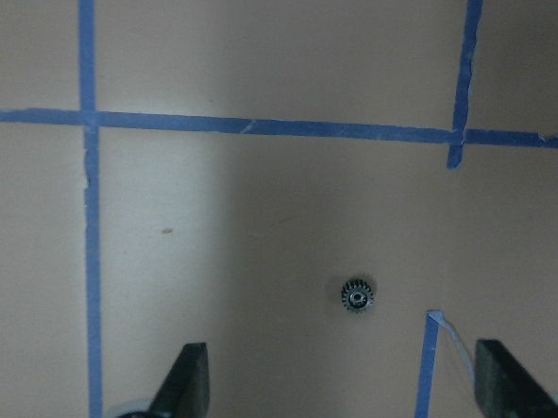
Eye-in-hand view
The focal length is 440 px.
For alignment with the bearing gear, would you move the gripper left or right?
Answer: right
